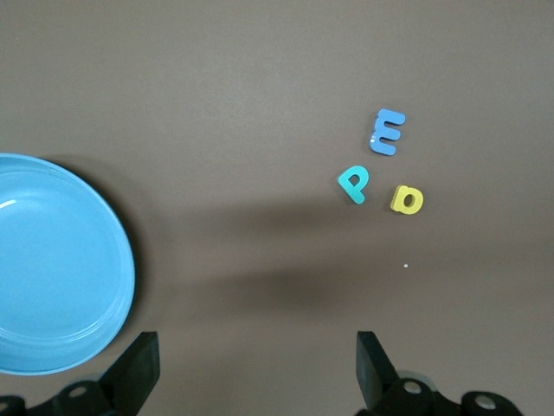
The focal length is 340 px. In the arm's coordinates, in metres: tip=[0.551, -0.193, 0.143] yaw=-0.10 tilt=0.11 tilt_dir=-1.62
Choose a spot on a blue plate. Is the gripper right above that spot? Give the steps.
Blue plate: pixel (67, 269)
Going straight down, the gripper lands at: (267, 246)
Gap right in the image ≈ -0.183 m
Gap up in the image ≈ -0.015 m
Image right, in the arm's axes = (cos(yaw), sin(yaw)) = (cos(-0.10), sin(-0.10)) = (0.995, -0.100)
Image up, in the arm's axes = (-sin(yaw), cos(yaw)) = (0.100, 0.995)
Move = gap right × image right + gap up × image up = -0.183 × (0.995, -0.100) + (-0.015) × (0.100, 0.995) = (-0.184, 0.003) m
New position = tip + move = (0.551, -0.193) + (-0.184, 0.003) = (0.367, -0.190) m
Distance to move = √((-0.184)² + 0.003²) = 0.184 m
Lined up (within 0.02 m)? 0.184 ≥ 0.02, so no
